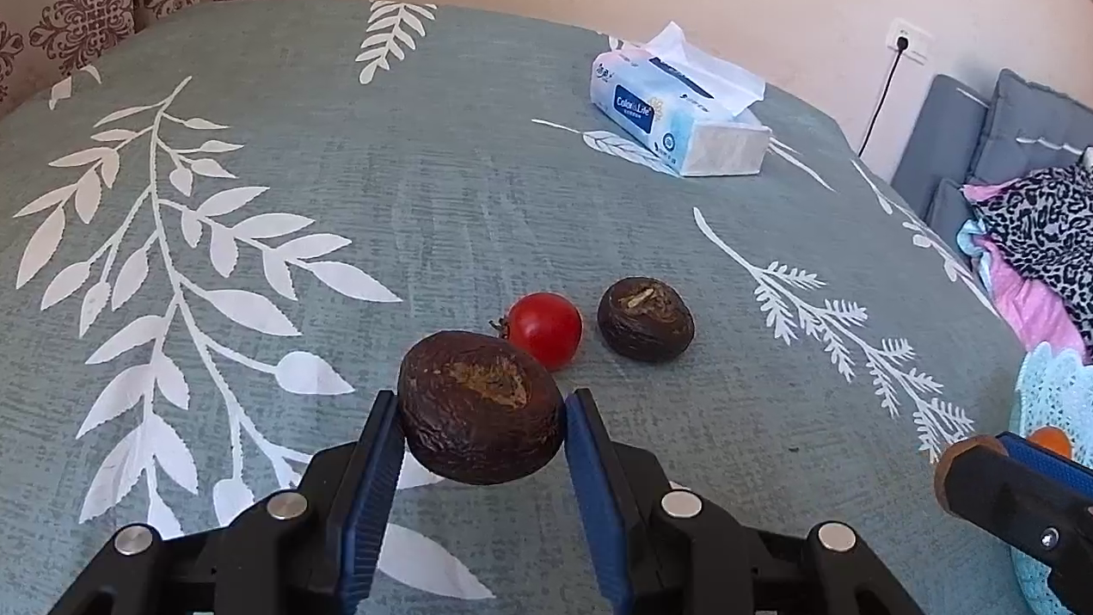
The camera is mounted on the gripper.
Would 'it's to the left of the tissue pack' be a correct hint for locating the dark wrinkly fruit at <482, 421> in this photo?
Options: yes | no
yes
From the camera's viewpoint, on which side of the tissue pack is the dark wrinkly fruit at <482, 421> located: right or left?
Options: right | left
left
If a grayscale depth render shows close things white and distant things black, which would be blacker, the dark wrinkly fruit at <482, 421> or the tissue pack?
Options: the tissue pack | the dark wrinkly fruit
the tissue pack
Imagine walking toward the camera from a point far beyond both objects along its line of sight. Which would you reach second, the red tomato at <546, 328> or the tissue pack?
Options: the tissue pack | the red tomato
the red tomato
